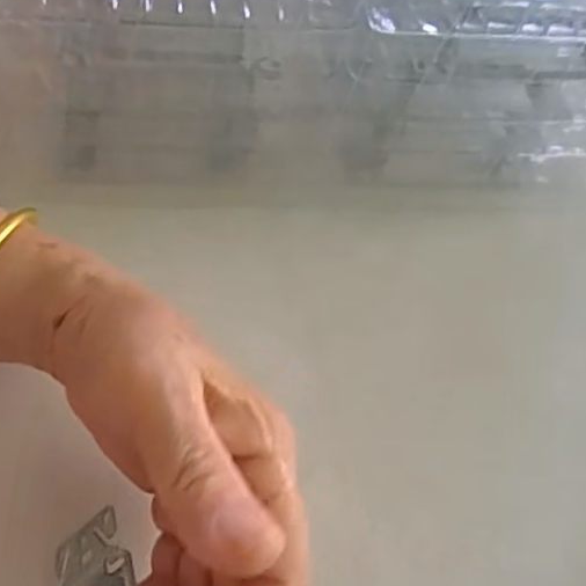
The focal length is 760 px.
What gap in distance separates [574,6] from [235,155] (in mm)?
169

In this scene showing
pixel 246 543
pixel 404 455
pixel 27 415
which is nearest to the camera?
pixel 246 543

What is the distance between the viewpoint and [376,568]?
13.69 inches

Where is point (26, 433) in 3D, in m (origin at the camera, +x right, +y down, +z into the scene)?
(-0.120, 0.063, 0.333)

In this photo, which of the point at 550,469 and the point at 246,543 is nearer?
the point at 246,543

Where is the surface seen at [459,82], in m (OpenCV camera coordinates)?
(0.075, -0.100, 0.366)

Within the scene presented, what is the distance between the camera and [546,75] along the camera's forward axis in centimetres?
37.2

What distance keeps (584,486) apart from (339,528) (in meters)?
0.116

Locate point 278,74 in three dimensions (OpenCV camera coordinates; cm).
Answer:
(-0.7, -10.0, 34.3)

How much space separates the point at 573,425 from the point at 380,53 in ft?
0.653

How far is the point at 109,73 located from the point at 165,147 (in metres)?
0.057

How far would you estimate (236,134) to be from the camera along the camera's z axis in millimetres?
375

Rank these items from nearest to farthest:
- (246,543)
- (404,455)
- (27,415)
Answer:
1. (246,543)
2. (27,415)
3. (404,455)

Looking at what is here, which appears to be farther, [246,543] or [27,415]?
[27,415]

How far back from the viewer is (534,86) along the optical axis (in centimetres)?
38.0

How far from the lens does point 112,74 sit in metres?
0.328

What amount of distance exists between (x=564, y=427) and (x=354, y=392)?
100 mm

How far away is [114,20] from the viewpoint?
30.0 cm

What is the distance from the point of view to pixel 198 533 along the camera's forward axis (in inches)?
8.60

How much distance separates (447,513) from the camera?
14.45 inches

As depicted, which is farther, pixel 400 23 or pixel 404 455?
pixel 404 455

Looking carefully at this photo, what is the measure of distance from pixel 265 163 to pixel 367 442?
0.145 metres

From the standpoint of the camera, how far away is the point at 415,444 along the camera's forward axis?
37.8cm
